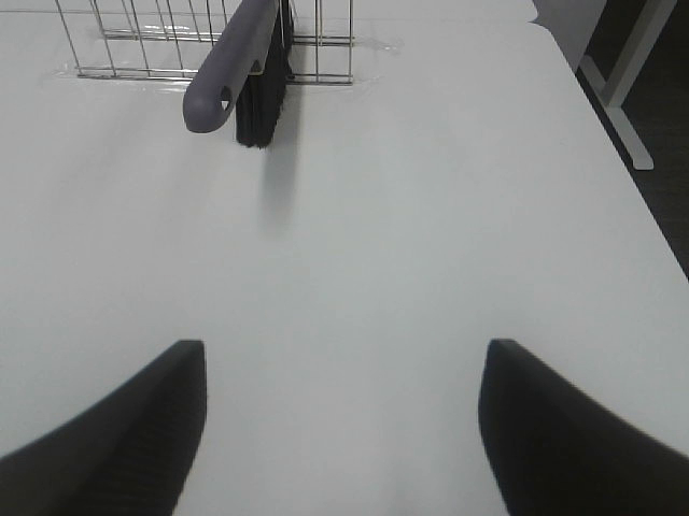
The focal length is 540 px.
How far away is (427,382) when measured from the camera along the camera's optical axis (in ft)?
1.218

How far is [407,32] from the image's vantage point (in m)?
0.680

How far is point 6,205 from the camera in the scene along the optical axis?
1.522 feet

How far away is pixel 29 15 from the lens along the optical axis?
2.202ft

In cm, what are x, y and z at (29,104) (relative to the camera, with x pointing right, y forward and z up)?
(-32.1, 55.5, 13.8)

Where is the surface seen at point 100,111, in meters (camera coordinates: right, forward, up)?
(-0.249, 0.554, 0.131)

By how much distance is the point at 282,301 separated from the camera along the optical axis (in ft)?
1.346

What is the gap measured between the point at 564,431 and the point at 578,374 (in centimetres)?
33.0

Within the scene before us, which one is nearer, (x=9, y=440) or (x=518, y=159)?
(x=9, y=440)

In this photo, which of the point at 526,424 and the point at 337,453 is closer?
the point at 526,424

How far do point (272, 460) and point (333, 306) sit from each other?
119 millimetres

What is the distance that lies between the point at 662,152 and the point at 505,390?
1.701 meters

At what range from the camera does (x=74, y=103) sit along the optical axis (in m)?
0.560

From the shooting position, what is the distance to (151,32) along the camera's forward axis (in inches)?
25.82

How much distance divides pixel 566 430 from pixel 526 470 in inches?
0.74

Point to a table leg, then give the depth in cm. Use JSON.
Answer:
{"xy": [624, 81], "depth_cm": 149.0}

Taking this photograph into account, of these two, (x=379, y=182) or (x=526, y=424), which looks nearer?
(x=526, y=424)

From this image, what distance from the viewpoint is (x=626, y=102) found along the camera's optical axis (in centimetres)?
169.1
